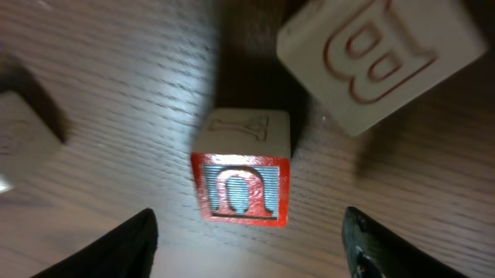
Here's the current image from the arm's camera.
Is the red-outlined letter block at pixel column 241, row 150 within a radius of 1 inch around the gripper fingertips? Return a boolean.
false
